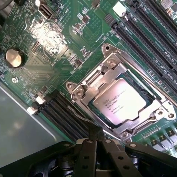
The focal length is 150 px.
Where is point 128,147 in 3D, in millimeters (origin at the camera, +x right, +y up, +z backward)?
(28, -41, -100)

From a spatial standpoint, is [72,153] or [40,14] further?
[40,14]

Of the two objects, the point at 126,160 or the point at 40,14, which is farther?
the point at 40,14

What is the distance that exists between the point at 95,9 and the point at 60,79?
7.7 cm

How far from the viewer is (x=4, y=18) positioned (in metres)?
0.16

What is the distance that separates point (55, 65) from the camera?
6.11 inches

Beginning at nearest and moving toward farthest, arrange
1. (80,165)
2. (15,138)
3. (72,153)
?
(80,165)
(72,153)
(15,138)

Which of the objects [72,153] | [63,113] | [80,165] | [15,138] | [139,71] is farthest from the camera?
[63,113]

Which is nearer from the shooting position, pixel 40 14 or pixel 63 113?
pixel 40 14

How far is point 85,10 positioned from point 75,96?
0.09m

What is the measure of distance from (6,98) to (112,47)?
0.14 m

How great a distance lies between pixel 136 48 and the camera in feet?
0.43

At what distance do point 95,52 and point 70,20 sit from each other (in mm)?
38

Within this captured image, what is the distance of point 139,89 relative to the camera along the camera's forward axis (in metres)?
0.14

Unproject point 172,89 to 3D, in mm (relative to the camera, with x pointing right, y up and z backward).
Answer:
(77, -1, -135)

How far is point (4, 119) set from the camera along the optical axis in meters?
0.15

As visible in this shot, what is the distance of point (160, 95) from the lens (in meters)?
0.14

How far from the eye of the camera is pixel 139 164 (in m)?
0.10

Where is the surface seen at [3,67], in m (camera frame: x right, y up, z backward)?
(-0.102, 0.025, -0.169)

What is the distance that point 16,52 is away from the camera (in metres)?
0.15

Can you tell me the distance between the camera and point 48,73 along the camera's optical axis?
6.29 inches

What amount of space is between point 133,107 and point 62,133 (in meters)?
0.10

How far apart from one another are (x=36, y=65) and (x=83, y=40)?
59 mm
